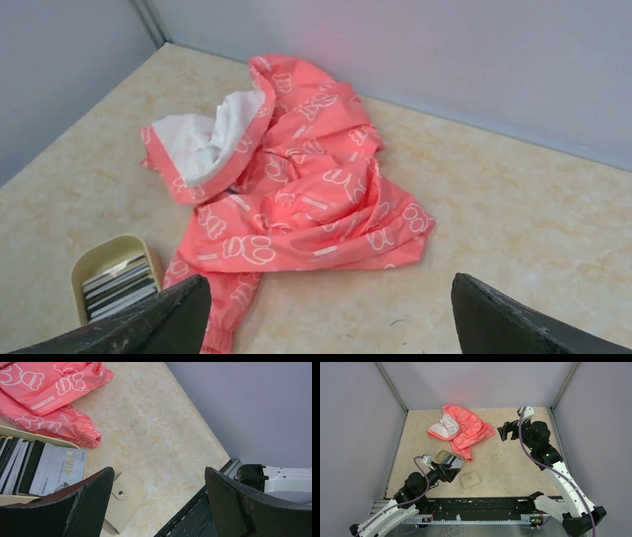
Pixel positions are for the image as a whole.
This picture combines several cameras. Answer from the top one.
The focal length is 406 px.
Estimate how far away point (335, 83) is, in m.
0.66
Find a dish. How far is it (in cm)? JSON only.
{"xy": [118, 256], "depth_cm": 54.5}
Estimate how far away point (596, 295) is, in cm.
47.6
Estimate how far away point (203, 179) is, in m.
0.48
